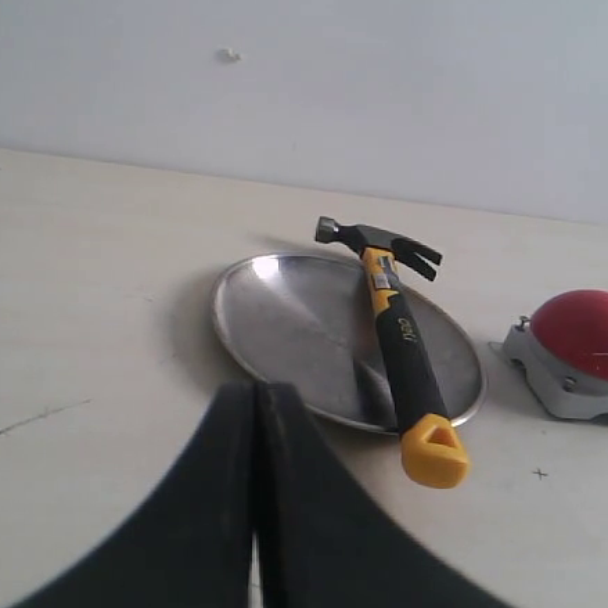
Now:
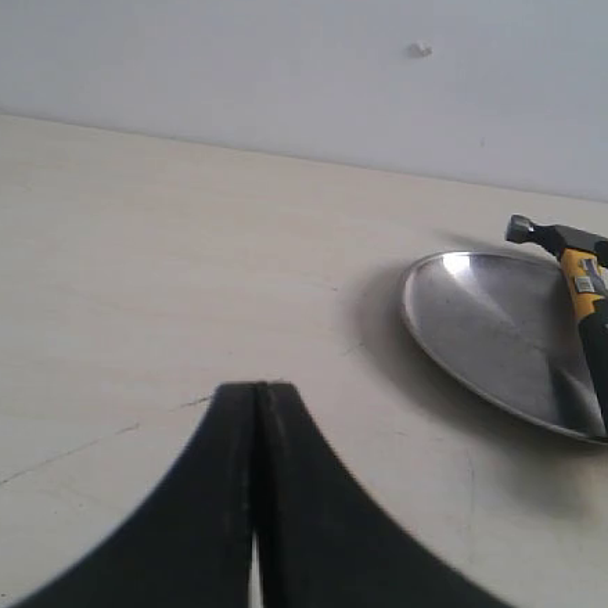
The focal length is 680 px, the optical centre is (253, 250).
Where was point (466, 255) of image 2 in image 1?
[275, 258]
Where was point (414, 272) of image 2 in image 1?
[226, 279]
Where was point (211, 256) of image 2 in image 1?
[12, 272]
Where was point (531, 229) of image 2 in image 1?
[336, 229]
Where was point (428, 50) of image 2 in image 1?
[237, 56]
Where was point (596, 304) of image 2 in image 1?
[390, 299]
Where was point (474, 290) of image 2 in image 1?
[283, 292]
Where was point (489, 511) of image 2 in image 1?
hidden
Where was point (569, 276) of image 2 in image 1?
[369, 273]
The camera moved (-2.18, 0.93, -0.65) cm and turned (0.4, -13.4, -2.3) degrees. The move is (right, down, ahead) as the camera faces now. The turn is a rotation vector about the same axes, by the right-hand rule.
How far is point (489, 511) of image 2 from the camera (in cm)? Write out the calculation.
Match in image 1: hidden, so can't triangulate
Depth by eye ≈ 35.0 cm
